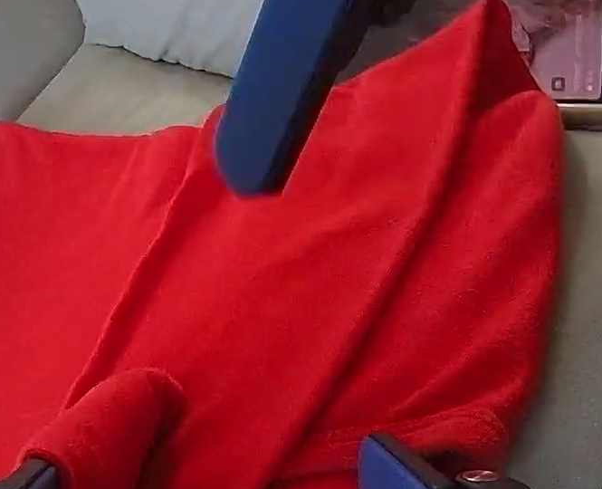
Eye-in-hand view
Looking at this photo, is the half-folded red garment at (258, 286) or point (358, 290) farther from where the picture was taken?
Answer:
The half-folded red garment at (258, 286)
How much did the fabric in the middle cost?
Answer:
Can't tell from the photo
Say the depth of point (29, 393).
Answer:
Around 10.3 inches
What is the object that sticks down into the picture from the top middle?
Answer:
A dark blue gripper or robot part
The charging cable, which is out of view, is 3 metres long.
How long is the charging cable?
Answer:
3 metres
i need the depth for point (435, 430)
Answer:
Around 5.6 inches
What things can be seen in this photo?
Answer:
Red fabric, blue gripper parts, a sofa, a pale cushion, a pinkish object
